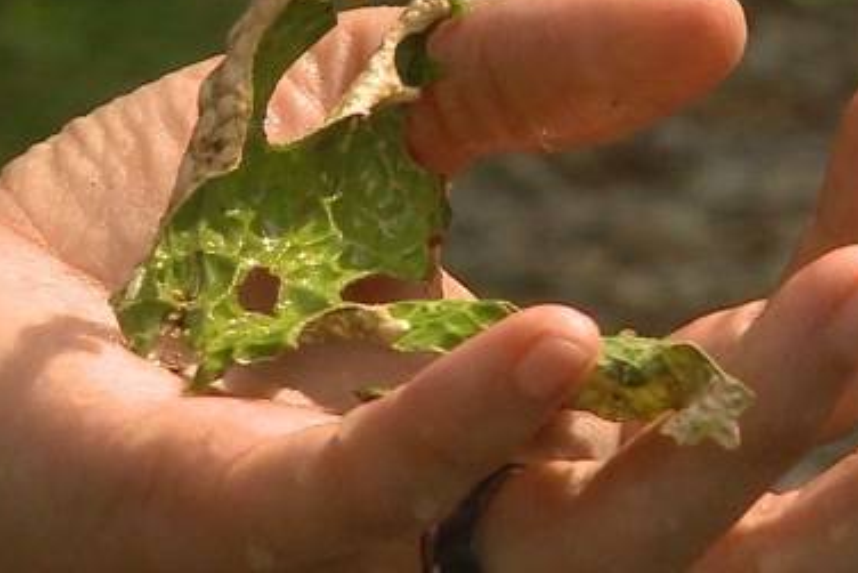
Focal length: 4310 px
Operator: What's the small lichen fragment's width (metres)?
Robot: 0.061 m.
Operator: What's the z-distance of the small lichen fragment from the camera (metres)?
Robot: 0.578 m.
